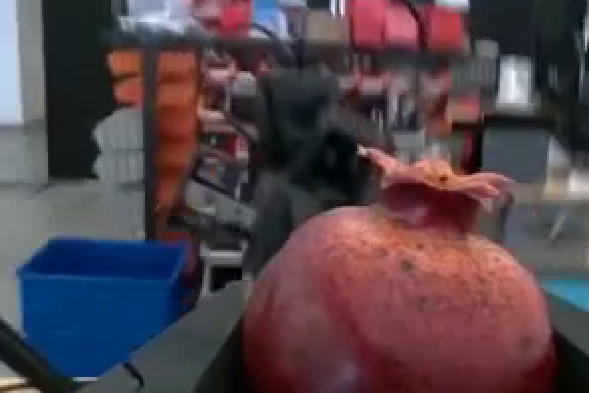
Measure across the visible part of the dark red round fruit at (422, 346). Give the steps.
Real size ≈ 3.9 cm
Opposite edges: (243, 346), (553, 346)
Size in the image = 553 − 243 = 310 px
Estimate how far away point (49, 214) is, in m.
3.586
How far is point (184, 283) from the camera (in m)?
2.273
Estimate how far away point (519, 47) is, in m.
4.303
